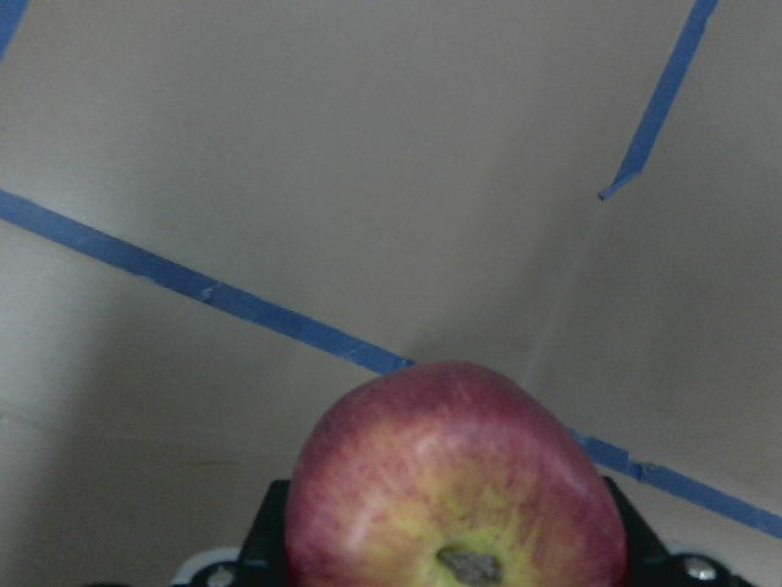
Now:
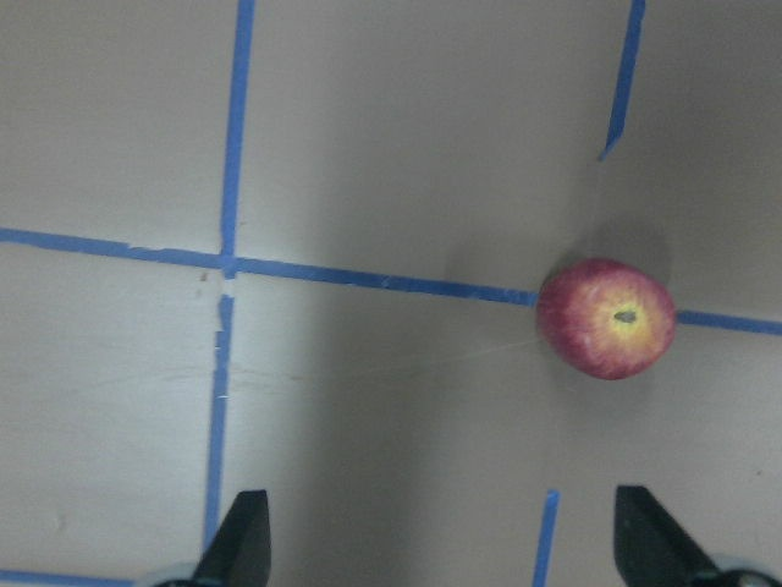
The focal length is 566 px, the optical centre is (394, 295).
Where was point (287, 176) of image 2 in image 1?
[88, 62]
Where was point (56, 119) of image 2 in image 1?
out of view
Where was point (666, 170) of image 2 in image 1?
[685, 246]
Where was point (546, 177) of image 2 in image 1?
[512, 201]
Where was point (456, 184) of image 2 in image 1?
[370, 166]
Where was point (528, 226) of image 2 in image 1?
[465, 268]
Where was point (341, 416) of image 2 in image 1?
[61, 502]
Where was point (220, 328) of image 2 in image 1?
out of view
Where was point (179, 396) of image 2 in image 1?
out of view
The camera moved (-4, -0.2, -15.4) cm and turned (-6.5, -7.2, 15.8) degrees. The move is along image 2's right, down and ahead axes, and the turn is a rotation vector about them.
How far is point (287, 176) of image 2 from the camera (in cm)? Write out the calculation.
In image 1: (88, 62)
Lens distortion: small
Without the rotation = (88, 62) rotated by (6.5, 7.2, -15.8) degrees = (105, 85)
Parallax in x = 105 - 287 = -182 px
Pixels from centre = 105 - 394 = -289 px
Depth = (focal length · move right - pixels from centre · move ahead) / parallax = (566 · (-4) - (-289) · (-15.4)) / (-182) = (-2264 - 4450.6) / (-182) = -6714.6 / (-182) = 36.9 cm
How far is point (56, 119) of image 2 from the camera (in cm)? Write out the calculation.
In image 1: out of view, so can't triangulate
Depth ≈ 35.2 cm
